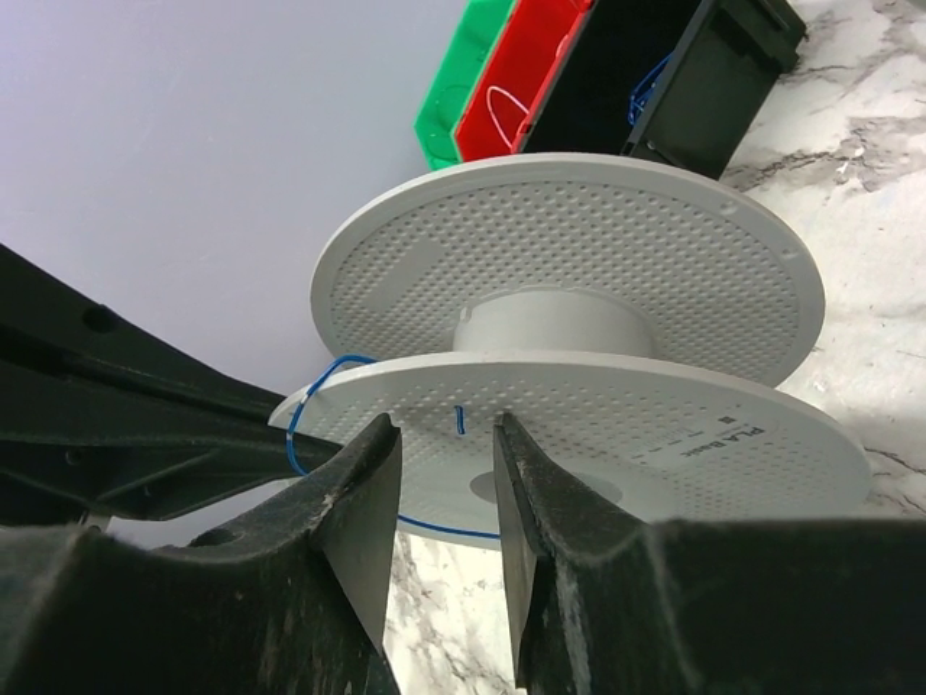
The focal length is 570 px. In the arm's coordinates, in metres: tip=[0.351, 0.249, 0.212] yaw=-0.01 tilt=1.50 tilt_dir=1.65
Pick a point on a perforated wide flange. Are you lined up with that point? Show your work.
Perforated wide flange: pixel (725, 285)
Where the gripper would land if lowered vertically: (445, 426)
Error right in the image: about 0.056 m
Error up in the image: about 0.041 m
Image right, in the arm's axes = (cos(yaw), sin(yaw)) = (cos(-0.01), sin(-0.01)) = (1.000, -0.010)
Image up, in the arm's axes = (-sin(yaw), cos(yaw)) = (0.010, 1.000)
Move = error right * image right + error up * image up = 0.056 * (1.000, -0.010) + 0.041 * (0.010, 1.000) = (0.056, 0.040) m
Goal = tip + move = (0.351, 0.249) + (0.056, 0.040) = (0.407, 0.289) m
Distance to move = sqrt(0.056^2 + 0.040^2) = 0.069 m
Lined up (within 0.02 m)? 0.069 >= 0.02, so no
